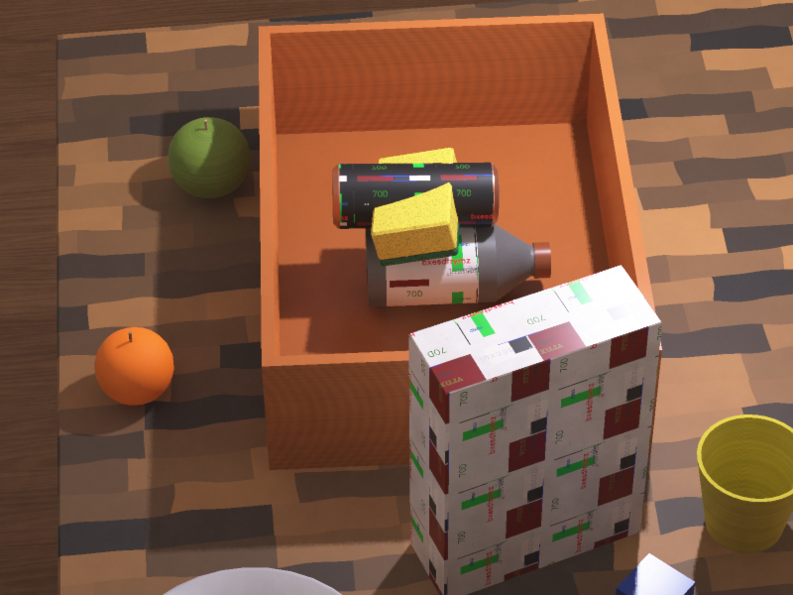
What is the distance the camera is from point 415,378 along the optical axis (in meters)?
1.608

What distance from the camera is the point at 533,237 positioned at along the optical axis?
78.14 inches

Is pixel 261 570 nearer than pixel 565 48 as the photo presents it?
Yes

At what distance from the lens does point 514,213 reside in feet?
6.580

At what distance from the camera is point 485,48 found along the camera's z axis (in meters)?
2.019

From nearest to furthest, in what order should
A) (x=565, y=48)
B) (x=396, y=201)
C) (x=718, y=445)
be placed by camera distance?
1. (x=718, y=445)
2. (x=396, y=201)
3. (x=565, y=48)

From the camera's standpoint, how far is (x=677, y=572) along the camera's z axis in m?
1.685

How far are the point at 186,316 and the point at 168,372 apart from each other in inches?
3.96

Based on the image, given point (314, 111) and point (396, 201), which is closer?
point (396, 201)

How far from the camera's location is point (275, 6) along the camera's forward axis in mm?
3473

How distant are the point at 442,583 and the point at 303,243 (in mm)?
395

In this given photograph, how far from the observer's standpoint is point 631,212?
183.6 cm

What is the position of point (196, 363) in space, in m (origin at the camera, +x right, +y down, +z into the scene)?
(-0.163, 0.054, 1.890)

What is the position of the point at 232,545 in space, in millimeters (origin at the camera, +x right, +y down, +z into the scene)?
(-125, 189, 1758)

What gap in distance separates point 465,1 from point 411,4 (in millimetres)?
81

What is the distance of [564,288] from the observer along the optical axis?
1.620m

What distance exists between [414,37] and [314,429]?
40.7 cm
